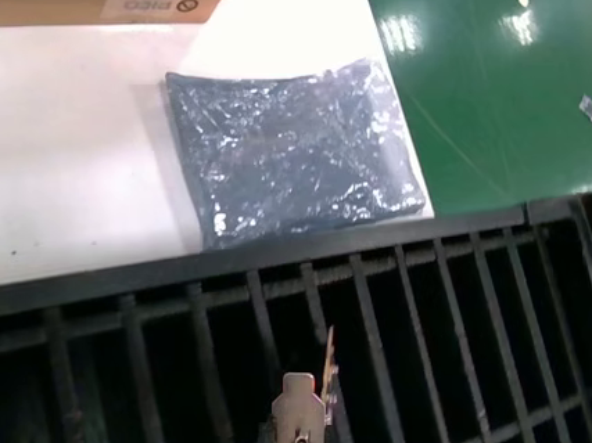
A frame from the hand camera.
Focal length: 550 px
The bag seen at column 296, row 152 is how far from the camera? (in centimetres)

About 49.7 cm

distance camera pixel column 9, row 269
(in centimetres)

About 37.9 cm

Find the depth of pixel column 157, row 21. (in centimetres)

About 47.8 cm

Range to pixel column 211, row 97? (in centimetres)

About 47.8 cm

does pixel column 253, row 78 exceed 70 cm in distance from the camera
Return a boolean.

False

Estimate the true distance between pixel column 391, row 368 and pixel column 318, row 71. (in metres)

About 0.315 m

